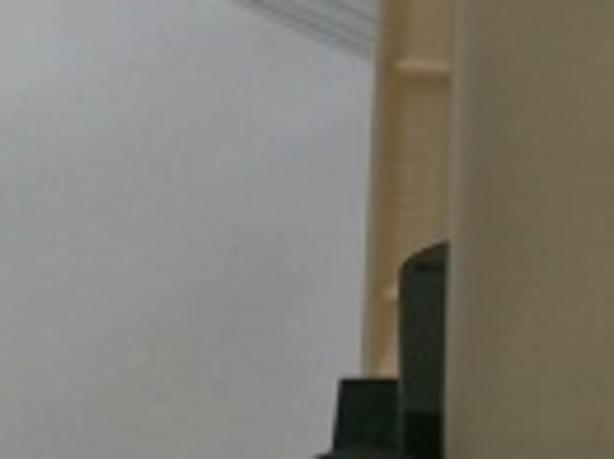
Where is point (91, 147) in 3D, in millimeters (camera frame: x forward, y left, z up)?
(258, 52, 20)

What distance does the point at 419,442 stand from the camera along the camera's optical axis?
0.08 m

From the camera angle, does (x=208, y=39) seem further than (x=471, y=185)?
Yes

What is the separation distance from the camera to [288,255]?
0.747 feet

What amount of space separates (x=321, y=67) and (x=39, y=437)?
5.62 inches

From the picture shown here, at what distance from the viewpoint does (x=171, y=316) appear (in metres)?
0.21

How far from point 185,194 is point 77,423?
7.1 cm

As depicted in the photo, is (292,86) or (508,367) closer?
(508,367)

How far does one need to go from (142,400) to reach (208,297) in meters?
0.03

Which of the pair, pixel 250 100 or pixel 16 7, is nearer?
pixel 250 100

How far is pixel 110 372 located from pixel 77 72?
11.3 centimetres

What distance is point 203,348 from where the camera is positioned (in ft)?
0.67

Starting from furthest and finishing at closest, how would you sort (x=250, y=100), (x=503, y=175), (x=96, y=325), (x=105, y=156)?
(x=250, y=100)
(x=105, y=156)
(x=96, y=325)
(x=503, y=175)

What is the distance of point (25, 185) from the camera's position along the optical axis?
246mm

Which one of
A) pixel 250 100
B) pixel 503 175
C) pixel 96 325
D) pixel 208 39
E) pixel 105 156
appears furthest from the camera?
pixel 208 39

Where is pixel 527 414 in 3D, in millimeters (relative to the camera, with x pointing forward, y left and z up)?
(69, -15, -13)

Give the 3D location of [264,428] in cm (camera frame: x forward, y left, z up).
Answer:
(18.9, 0.7, -3.7)

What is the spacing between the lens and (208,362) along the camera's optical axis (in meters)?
0.20

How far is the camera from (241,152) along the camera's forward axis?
25.8 cm

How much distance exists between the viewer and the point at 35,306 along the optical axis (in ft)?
0.70

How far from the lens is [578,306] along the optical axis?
66 millimetres
